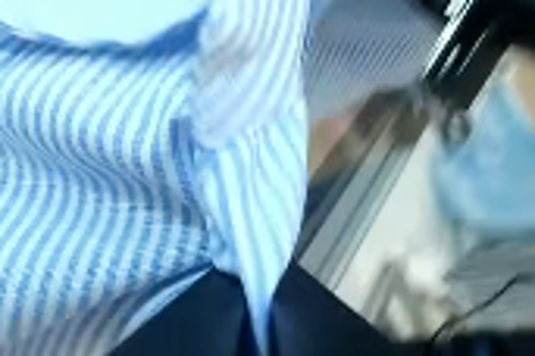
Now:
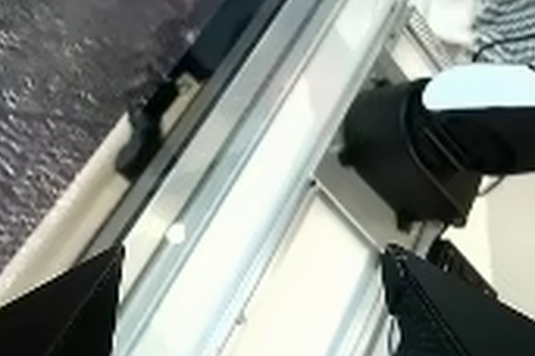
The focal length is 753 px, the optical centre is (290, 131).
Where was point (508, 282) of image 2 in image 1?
out of view
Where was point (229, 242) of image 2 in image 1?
out of view
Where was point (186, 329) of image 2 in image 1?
out of view
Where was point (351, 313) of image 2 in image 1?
out of view
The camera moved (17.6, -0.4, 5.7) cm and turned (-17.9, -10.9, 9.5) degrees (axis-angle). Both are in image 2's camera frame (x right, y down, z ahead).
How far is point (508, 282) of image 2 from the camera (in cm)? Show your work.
In image 1: out of view, so can't triangulate
Estimated depth ≈ 87.5 cm
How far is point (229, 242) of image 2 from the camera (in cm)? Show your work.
In image 1: out of view, so can't triangulate
Estimated depth ≈ 63.3 cm
